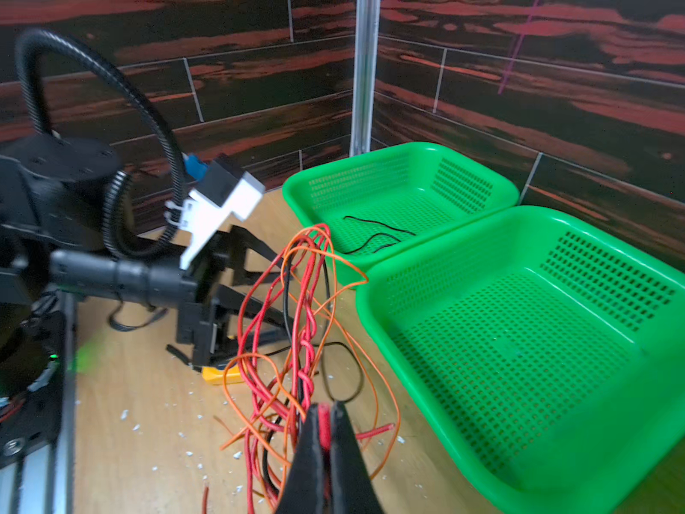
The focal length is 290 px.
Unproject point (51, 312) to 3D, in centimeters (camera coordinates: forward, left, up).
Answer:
(42.8, 46.5, -8.2)

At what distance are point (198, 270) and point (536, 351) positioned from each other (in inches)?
16.74

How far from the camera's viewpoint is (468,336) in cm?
41.3

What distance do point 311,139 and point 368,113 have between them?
0.176 metres

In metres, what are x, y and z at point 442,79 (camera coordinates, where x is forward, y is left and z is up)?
(0.584, -0.198, 0.331)

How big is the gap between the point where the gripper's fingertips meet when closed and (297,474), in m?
0.026

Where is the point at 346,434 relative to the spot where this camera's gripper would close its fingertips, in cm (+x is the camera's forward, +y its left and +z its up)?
(-1.5, -0.8, 0.3)

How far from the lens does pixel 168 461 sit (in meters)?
0.304

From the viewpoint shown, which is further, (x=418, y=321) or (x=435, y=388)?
(x=418, y=321)

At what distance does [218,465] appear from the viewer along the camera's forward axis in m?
0.303

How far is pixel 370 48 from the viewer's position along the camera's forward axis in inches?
27.77

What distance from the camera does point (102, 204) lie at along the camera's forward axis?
19.4 cm

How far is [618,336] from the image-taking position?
0.414 meters

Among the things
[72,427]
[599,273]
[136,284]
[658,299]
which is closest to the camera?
[136,284]

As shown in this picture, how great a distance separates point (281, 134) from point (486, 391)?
2.163 ft

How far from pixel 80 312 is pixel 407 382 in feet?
1.677

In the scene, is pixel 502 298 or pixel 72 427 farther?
pixel 502 298

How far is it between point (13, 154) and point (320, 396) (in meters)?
0.344

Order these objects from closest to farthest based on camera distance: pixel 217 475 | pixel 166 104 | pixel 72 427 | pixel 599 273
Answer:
pixel 217 475 → pixel 72 427 → pixel 599 273 → pixel 166 104

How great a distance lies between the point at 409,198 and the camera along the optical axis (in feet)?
2.164

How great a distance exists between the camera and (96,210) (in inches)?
7.59

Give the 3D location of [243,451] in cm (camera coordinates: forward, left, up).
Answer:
(31.3, 11.0, -20.2)

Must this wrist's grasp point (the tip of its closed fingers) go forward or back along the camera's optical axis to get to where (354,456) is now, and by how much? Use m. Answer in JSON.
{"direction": "back", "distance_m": 0.021}

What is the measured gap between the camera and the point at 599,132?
42.2 centimetres

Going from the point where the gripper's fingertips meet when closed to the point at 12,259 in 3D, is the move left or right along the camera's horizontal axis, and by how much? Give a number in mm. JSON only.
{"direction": "left", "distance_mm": 246}

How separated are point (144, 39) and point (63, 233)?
0.466 meters

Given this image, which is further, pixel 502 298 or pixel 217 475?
pixel 502 298
